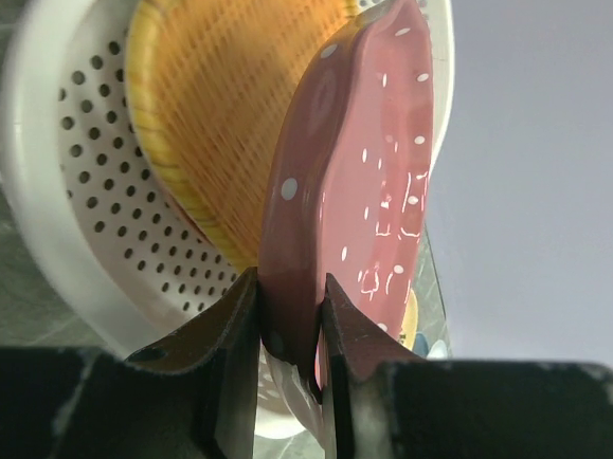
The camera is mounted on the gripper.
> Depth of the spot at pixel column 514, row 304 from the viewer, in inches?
roughly 27.9 in
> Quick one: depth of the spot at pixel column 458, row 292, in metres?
roughly 0.764 m
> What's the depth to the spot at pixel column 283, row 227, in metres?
roughly 0.119 m
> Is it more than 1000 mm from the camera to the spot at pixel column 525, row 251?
no
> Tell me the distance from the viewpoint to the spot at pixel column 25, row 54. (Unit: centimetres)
roughly 9.5 cm
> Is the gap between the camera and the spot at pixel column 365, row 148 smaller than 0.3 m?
yes
